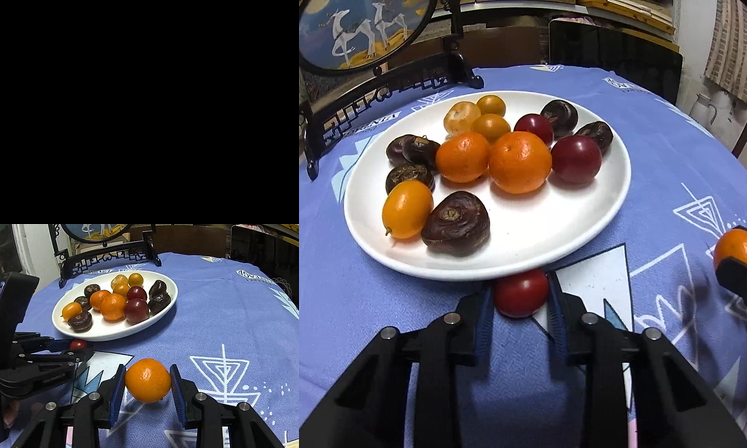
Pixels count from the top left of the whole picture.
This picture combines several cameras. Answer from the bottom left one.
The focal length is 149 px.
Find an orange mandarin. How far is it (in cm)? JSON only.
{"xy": [147, 380], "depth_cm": 10.2}
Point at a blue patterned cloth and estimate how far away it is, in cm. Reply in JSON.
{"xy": [232, 316], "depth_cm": 24.4}
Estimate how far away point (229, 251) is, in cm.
93.5
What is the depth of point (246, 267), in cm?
45.9
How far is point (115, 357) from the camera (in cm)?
20.3
